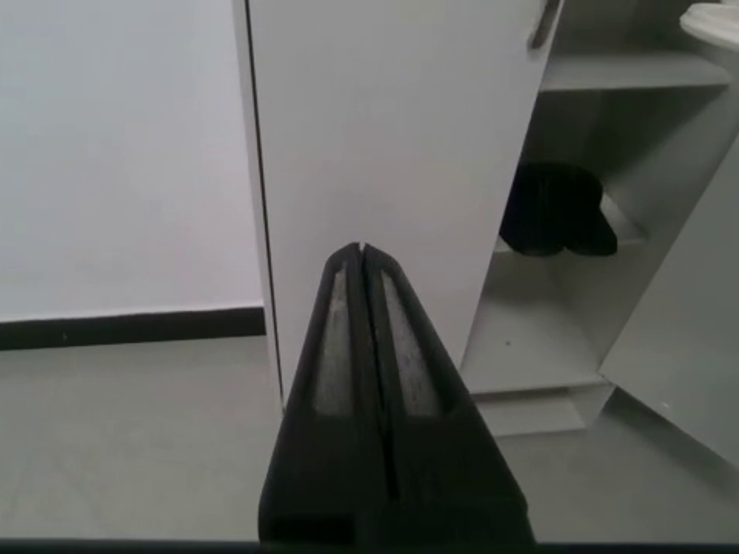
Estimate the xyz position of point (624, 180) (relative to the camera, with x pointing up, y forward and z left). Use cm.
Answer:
(15.4, 85.3, -40.6)

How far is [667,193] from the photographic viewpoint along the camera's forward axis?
758 millimetres

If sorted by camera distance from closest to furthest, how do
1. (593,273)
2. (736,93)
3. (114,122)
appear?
(736,93)
(114,122)
(593,273)

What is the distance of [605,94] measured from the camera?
88.4cm

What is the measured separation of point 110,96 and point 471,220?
577 mm

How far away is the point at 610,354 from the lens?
0.873m

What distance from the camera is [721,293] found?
0.706 meters

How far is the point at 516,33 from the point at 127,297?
2.835ft

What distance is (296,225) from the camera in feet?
1.879

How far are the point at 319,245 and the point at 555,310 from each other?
60.0 cm

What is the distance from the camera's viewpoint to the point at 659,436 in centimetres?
102.7

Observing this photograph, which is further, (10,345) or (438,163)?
(10,345)

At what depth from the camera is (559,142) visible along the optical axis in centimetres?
93.9

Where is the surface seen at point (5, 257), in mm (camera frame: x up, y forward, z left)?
(37, 894, 691)

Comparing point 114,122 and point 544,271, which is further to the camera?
point 544,271

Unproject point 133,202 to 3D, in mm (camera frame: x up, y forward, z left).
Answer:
(134, 868, 423)

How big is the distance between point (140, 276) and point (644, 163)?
902mm

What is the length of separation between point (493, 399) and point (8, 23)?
39.92 inches

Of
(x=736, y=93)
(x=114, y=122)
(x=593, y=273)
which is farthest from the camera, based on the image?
(x=593, y=273)

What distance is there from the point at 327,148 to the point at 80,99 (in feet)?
1.582

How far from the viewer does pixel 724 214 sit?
0.666 meters

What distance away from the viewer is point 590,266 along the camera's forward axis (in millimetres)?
945

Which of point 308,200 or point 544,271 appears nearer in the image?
point 308,200
